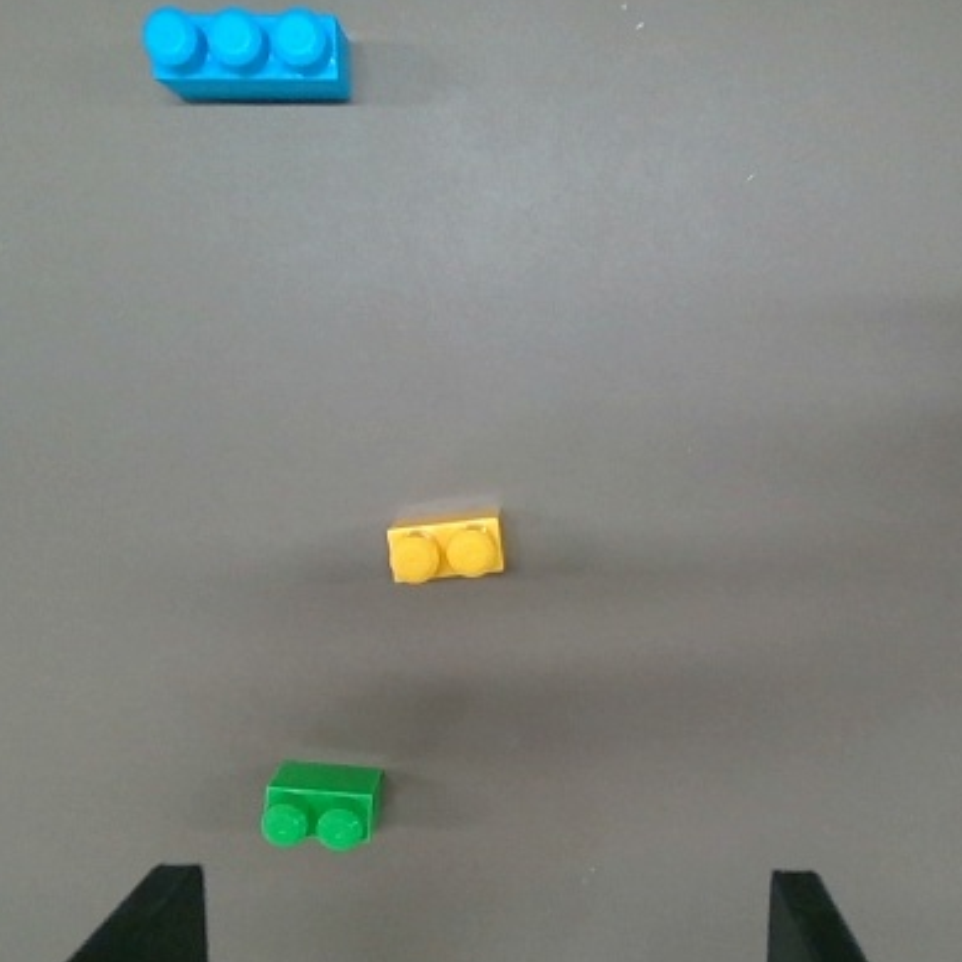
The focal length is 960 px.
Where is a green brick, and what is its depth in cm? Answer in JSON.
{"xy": [326, 805], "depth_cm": 55.9}
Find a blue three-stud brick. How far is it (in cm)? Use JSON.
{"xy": [245, 53], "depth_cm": 47.3}
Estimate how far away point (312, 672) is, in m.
0.58
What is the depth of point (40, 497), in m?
0.56
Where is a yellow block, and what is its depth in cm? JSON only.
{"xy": [450, 551], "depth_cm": 52.9}
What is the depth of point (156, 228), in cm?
53.4
